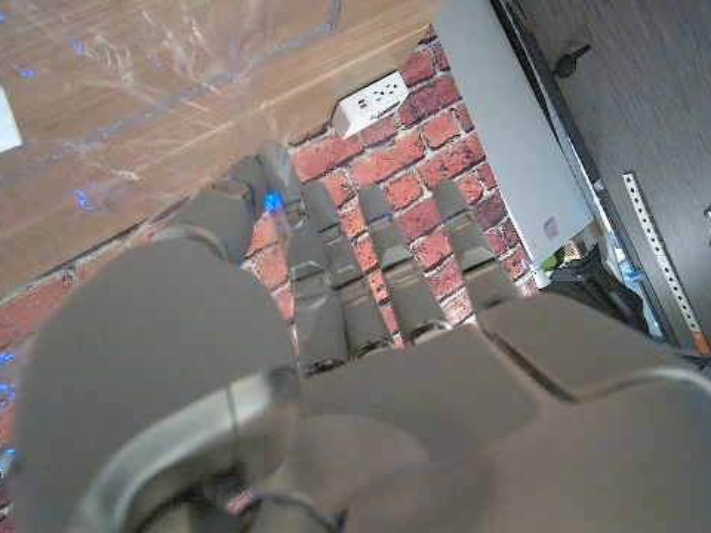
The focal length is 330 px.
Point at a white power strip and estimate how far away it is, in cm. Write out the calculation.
Location: (378, 98)
Opposite edges: (333, 124), (407, 85)
Size in the image = sqrt((407 - 333)^2 + (124 - 85)^2) = 84 px
Actual size: about 15.4 cm
Distance = focal length * actual size / size in the image = 330 * 15.4 / 84 = 60.5 cm
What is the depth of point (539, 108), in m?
1.63
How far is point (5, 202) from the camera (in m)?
0.34
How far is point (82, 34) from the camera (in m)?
0.23
